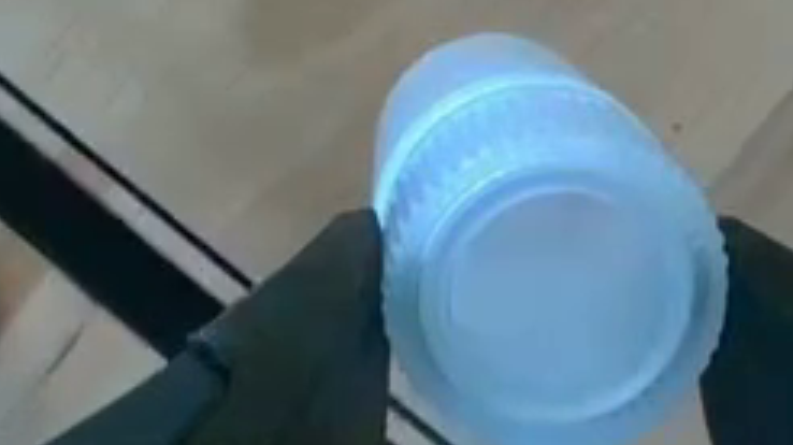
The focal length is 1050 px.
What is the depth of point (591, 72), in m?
0.162
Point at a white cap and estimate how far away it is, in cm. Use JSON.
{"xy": [546, 220], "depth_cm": 8.8}
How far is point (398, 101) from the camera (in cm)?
14.0
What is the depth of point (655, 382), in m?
0.091
